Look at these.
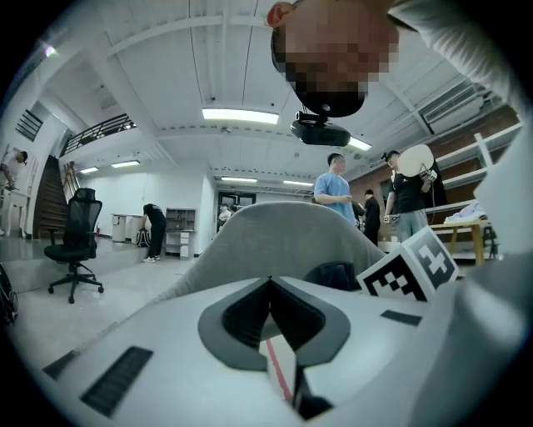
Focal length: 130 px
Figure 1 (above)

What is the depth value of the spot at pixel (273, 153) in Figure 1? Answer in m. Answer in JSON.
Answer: {"result_m": 3.22}
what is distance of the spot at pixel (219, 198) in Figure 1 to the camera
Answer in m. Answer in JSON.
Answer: {"result_m": 4.52}
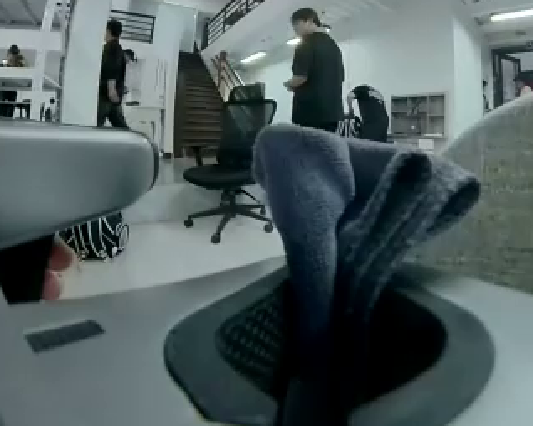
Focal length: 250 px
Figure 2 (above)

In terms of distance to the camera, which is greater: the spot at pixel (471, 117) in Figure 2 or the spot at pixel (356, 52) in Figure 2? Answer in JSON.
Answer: {"result": "spot at pixel (356, 52) in Figure 2"}
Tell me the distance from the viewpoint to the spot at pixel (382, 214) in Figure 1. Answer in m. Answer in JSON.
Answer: {"result_m": 2.69}
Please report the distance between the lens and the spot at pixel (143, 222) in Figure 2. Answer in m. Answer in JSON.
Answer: {"result_m": 1.98}
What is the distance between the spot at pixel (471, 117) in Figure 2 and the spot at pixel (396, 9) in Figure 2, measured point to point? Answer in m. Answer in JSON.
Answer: {"result_m": 2.01}
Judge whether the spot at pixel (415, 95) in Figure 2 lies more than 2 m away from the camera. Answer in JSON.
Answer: {"result": true}
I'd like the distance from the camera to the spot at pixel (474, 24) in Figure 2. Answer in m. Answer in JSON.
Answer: {"result_m": 2.30}
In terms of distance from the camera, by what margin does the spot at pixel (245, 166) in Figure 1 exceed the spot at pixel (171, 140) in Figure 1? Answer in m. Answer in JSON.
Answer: {"result_m": 1.55}
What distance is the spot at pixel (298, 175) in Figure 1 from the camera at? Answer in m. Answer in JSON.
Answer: {"result_m": 4.52}
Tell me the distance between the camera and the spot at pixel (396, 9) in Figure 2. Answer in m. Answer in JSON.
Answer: {"result_m": 2.53}
